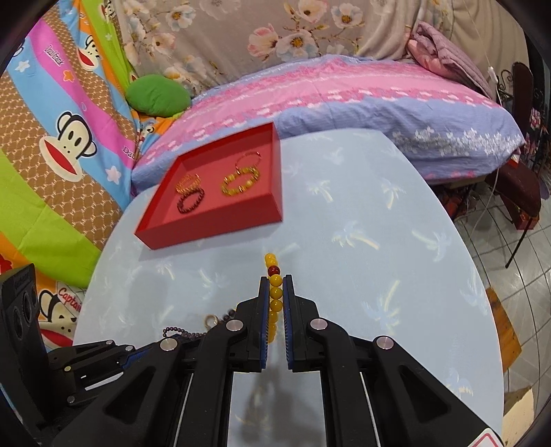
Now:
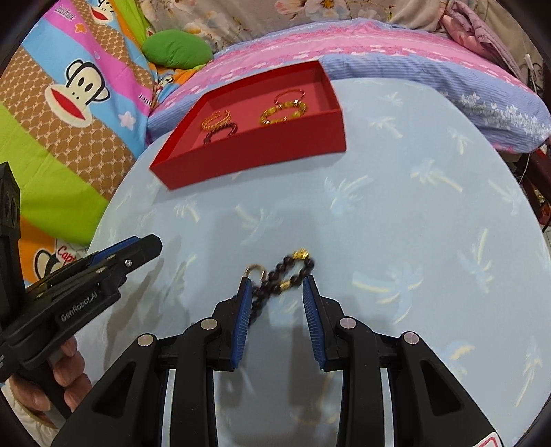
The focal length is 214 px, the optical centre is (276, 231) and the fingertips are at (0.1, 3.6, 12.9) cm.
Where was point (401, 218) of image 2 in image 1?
[317, 279]
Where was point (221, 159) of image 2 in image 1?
[188, 231]
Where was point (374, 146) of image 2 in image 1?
[306, 213]
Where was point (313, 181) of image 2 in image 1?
[255, 249]
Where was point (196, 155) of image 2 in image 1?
[169, 226]
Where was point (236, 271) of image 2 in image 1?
[199, 319]
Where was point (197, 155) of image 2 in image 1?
[170, 226]
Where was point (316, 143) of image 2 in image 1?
[257, 217]
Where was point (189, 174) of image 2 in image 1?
[166, 239]
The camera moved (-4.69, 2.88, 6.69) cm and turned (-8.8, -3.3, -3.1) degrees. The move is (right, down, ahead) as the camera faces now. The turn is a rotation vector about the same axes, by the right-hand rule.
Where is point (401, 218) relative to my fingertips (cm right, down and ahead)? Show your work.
In image 1: (317, 279)
Lens distortion: too large to triangulate
Depth by eye ≈ 14.8 cm
Right of the camera ≈ 9.9 cm
Down from the camera ≈ -1.0 cm
From the fingertips = (right, down, depth) - fingertips = (9.9, -1.0, 14.8) - (0.1, 3.6, 12.9) = (9.8, -4.6, 1.9) cm
Between the fingers? no
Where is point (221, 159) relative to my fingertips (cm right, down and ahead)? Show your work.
In image 1: (188, 231)
Lens distortion: too large to triangulate
Depth by eye ≈ 22.3 cm
Right of the camera ≈ -6.2 cm
Down from the camera ≈ -8.0 cm
From the fingertips = (right, down, depth) - fingertips = (-6.2, -8.0, 22.3) - (0.1, 3.6, 12.9) = (-6.3, -11.6, 9.4) cm
Between the fingers? no
